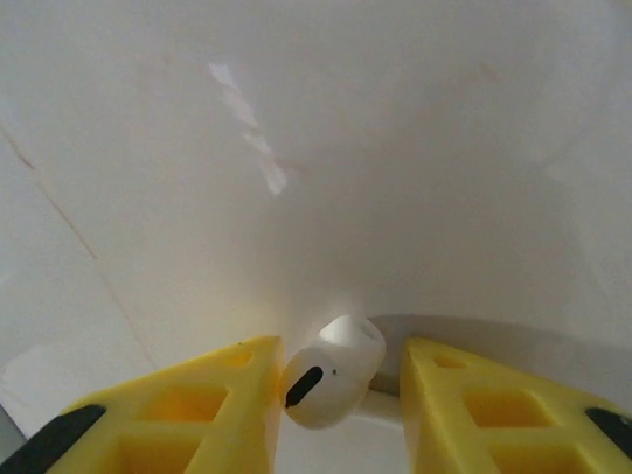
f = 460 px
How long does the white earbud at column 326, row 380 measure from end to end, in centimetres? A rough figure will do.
2 centimetres, roughly.

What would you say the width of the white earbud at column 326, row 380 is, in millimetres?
Close to 14 millimetres.

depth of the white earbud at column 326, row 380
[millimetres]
The depth is 83 millimetres.

